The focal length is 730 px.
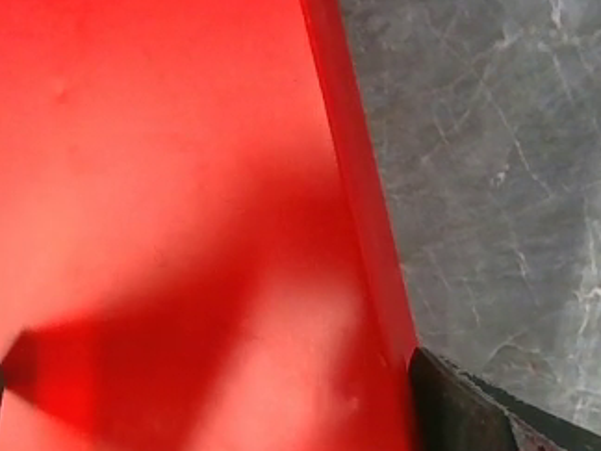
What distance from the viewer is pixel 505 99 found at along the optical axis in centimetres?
19.0

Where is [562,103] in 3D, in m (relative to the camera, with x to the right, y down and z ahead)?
(0.064, -0.030, 0.188)

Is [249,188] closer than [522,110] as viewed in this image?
Yes

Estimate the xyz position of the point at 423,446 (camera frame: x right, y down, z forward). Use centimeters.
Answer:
(2.3, 4.1, 13.6)

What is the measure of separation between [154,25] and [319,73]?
0.101 ft

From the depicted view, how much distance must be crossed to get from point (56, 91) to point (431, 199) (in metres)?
0.104

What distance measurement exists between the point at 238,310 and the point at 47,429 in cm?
5.0

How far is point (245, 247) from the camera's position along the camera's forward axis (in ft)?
0.427

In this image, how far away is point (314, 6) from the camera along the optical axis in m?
0.129

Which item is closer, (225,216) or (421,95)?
(225,216)

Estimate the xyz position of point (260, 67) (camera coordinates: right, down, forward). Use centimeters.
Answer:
(-0.7, -2.7, 12.6)

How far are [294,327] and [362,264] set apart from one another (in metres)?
0.017

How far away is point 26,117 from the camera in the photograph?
13.5cm

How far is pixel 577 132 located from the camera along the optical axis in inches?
7.44

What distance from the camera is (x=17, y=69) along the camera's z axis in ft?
0.442

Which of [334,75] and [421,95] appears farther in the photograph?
[421,95]

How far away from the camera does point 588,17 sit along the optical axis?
18.4 centimetres

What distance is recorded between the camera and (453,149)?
0.195 metres

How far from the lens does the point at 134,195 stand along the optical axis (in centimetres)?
13.3

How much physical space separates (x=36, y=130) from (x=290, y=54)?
0.051 metres
